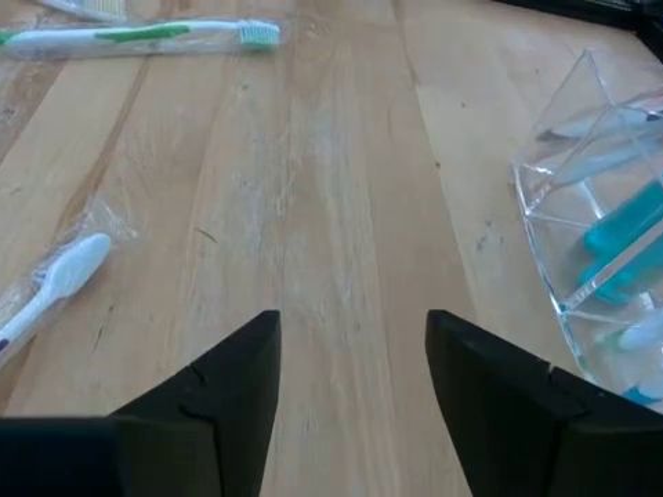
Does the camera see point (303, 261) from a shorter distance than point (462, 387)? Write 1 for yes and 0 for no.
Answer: 0
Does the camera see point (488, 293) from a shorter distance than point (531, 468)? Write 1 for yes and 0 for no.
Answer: 0
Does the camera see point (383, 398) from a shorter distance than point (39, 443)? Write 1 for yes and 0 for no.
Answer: 0
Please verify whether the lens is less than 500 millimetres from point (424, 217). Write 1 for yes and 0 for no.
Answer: 1
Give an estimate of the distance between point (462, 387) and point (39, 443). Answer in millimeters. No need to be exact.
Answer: 72 millimetres
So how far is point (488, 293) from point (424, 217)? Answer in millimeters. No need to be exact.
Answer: 54 millimetres
